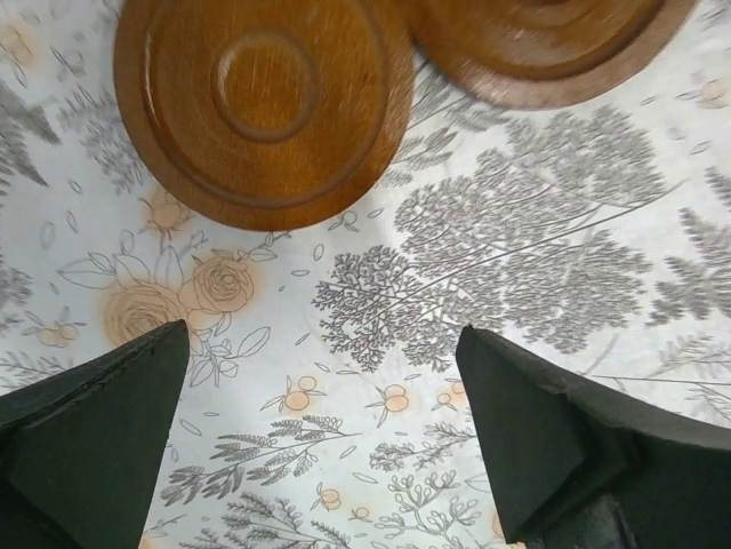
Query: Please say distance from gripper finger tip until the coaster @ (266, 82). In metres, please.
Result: 0.101 metres.
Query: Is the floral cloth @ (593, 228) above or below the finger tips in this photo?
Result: Above.
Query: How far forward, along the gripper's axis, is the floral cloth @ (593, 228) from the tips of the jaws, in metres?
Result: 0.067 metres.
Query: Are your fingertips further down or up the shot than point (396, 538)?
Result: Up.
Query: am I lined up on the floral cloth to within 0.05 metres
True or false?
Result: False.
